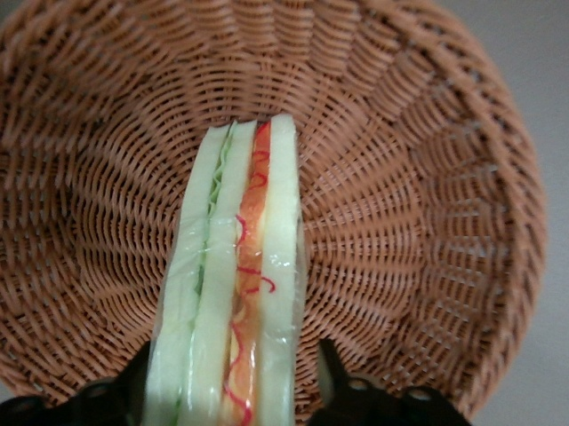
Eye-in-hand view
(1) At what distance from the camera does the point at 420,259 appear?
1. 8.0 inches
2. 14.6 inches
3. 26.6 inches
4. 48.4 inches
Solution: 1.
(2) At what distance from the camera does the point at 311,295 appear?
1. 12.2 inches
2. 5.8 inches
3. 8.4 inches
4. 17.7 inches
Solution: 3.
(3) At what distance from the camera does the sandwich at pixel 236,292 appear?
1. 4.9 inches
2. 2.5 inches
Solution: 1.
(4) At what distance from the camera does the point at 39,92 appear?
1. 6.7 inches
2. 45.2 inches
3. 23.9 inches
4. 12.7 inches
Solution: 1.
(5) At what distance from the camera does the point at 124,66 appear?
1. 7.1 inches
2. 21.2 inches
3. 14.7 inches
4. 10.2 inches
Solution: 1.
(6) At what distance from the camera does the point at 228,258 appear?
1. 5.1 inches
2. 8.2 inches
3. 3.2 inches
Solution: 1.
